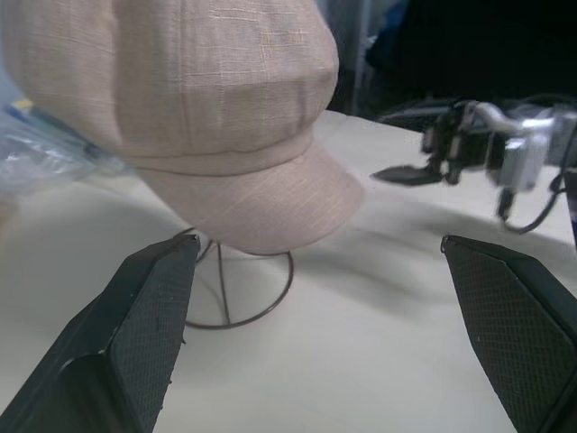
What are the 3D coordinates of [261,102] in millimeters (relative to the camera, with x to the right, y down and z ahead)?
(-15, -62, 190)

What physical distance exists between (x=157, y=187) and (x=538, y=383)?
0.22m

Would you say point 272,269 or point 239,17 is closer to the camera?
point 239,17

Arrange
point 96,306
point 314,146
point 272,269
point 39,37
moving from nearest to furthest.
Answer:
point 96,306 → point 39,37 → point 314,146 → point 272,269

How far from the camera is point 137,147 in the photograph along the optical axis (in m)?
0.20

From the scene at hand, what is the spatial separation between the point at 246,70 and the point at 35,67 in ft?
0.34

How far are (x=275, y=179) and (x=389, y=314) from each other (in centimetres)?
18.5

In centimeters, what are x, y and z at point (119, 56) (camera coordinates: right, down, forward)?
(-8.6, -8.2, 17.7)

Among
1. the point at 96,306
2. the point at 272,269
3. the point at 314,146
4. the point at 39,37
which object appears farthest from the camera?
the point at 272,269

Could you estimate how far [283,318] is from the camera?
0.33 m

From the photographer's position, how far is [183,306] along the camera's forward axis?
0.290ft

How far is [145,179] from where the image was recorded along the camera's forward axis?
9.01 inches

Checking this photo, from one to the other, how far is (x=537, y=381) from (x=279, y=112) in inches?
6.66

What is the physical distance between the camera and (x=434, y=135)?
32.9 cm

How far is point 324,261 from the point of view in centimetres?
38.5

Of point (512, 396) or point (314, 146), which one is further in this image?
point (314, 146)

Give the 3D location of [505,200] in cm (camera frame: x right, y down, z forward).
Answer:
(18.9, -1.5, 30.8)

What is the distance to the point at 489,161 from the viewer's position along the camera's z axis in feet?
0.97

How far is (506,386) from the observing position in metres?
0.07

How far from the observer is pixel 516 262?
0.07 meters

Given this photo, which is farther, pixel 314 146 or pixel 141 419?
pixel 314 146

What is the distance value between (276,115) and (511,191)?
0.691ft

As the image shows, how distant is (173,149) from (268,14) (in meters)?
0.09
